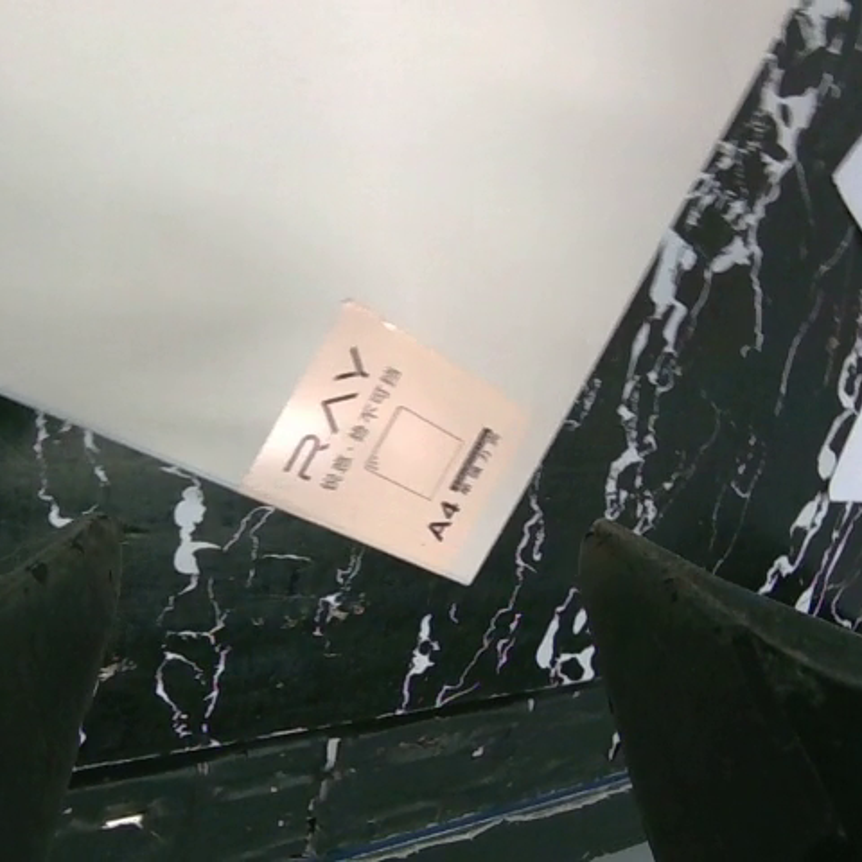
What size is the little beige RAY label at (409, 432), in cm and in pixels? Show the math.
True span ≈ 5.8 cm
Endpoints: (352, 538), (448, 361)
Span in the image = √((448 - 352)² + (538 - 361)²) = 201 px
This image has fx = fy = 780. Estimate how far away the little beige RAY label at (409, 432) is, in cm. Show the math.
Distance from the camera = focal length · true span / span in the image = 780 · 5.8 / 201 = 22.5 cm
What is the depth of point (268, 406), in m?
0.20
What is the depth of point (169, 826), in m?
0.27
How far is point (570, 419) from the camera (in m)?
0.28
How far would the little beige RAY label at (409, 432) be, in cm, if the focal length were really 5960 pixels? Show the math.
Distance from the camera = focal length · true span / span in the image = 5960 · 5.8 / 201 = 172.0 cm
